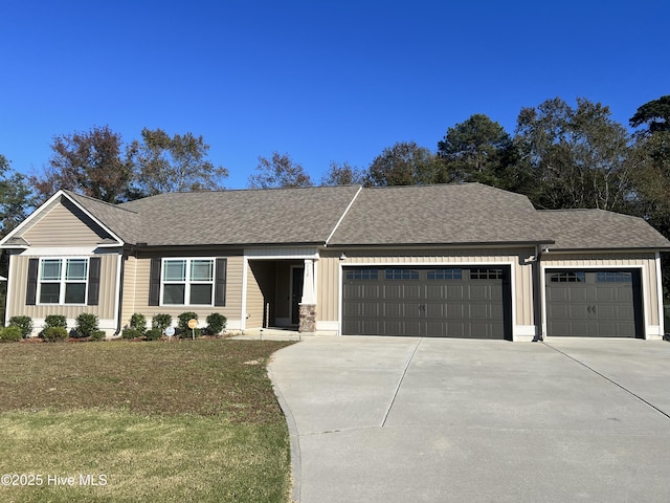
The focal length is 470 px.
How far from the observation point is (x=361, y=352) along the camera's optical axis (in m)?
11.4

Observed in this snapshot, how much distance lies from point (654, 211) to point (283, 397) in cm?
2481

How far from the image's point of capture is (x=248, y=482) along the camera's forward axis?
3.95m

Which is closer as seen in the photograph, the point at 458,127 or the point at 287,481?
the point at 287,481

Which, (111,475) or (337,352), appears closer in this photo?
(111,475)

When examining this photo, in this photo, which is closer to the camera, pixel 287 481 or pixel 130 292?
pixel 287 481

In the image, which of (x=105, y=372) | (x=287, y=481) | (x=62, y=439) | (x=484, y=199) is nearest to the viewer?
(x=287, y=481)

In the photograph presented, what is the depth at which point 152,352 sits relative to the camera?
11281 millimetres

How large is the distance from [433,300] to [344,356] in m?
5.24

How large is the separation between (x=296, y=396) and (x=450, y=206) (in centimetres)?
1216

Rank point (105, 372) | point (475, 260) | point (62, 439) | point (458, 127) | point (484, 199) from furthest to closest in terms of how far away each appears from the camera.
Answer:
point (458, 127), point (484, 199), point (475, 260), point (105, 372), point (62, 439)

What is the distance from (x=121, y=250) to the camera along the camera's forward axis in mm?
15531

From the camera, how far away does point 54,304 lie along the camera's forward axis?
15758 mm

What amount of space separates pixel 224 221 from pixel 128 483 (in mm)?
14247

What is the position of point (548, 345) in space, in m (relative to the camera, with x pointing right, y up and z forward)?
(5.84, -2.57, 13.01)

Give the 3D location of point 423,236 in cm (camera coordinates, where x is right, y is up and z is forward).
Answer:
(283, 49, 1519)

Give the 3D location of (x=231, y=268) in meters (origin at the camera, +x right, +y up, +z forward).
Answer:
(-3.43, -0.57, 15.79)

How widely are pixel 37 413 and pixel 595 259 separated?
14923 millimetres

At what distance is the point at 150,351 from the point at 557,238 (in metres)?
12.7

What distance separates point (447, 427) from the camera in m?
5.54

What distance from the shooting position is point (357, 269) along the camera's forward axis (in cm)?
1570

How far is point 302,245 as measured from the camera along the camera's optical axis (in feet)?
50.4

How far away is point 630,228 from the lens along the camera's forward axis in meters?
15.8
